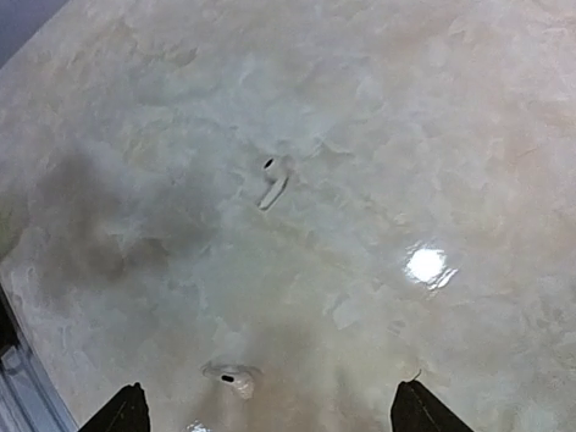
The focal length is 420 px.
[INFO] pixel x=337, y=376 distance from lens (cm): 23.0
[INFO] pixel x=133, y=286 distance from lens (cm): 26.4
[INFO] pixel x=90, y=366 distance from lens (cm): 25.7
